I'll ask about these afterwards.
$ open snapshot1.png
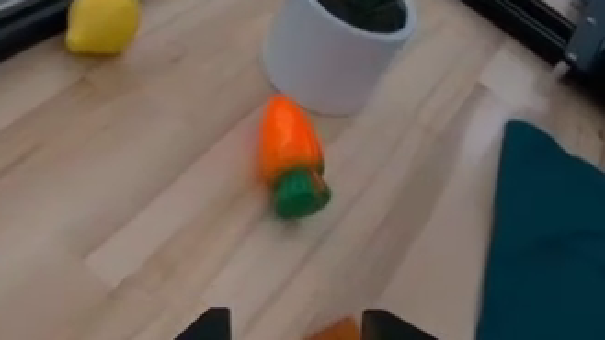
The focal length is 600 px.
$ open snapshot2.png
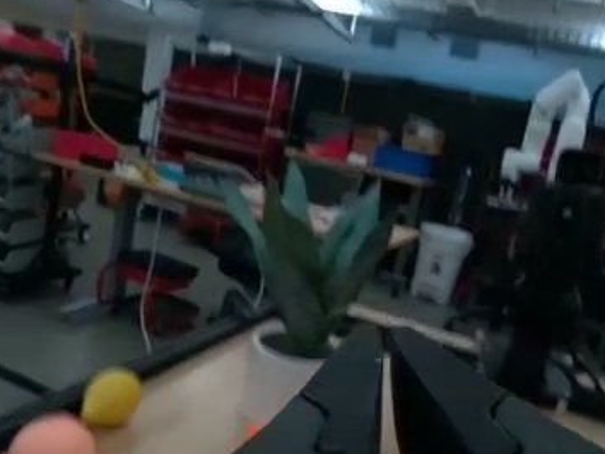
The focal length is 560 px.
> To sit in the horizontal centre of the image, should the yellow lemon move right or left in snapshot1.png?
right
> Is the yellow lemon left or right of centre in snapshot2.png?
left
